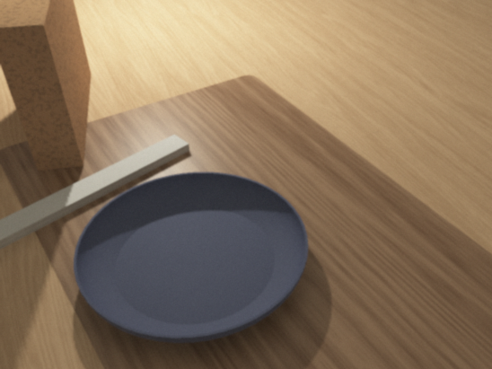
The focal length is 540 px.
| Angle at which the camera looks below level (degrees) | 39 |
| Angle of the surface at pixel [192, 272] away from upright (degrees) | 90 |
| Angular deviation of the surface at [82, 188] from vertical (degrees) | 90 |
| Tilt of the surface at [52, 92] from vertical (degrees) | 0 |
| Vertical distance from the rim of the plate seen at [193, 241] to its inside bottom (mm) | 22 |
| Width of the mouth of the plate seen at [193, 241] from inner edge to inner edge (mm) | 183 |
